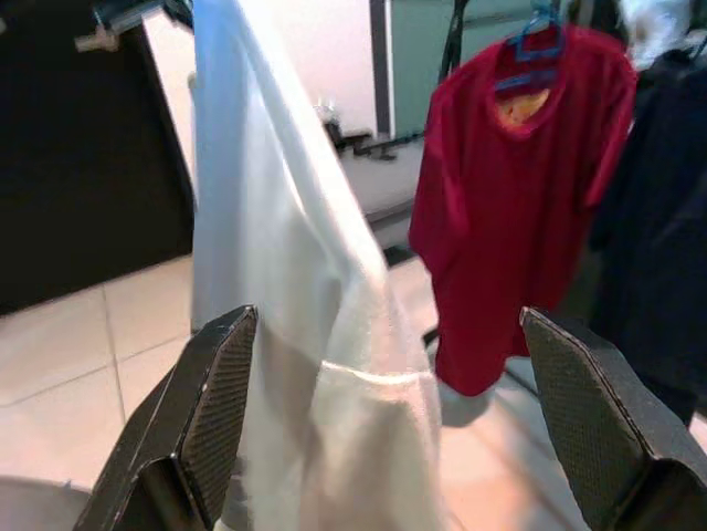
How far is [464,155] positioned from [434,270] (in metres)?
0.207

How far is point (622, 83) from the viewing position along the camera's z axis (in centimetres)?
62.3

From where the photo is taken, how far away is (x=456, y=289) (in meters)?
0.809

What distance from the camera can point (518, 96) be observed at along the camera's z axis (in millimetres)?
677

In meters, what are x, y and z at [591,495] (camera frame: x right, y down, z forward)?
(0.041, 0.040, 0.078)

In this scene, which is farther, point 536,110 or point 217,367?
point 536,110

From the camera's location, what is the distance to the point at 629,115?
62.0cm

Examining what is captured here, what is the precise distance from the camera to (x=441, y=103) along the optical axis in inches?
27.62

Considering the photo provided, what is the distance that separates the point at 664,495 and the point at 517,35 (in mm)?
715

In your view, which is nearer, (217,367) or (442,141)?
(217,367)

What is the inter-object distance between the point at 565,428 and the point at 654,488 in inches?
0.86

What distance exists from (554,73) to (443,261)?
33.2 centimetres

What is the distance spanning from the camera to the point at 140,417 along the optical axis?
0.245 feet

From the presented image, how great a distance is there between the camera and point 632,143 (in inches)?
24.84

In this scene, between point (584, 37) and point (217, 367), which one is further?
point (584, 37)

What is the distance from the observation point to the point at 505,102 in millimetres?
684

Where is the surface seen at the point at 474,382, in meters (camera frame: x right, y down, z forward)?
(0.238, 0.235, 0.885)

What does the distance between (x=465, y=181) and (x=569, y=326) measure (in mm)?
677

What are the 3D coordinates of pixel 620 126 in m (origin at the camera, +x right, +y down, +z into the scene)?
(0.371, -0.188, 0.625)

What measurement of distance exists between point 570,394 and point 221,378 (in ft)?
0.217

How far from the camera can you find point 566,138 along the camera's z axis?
2.212 ft
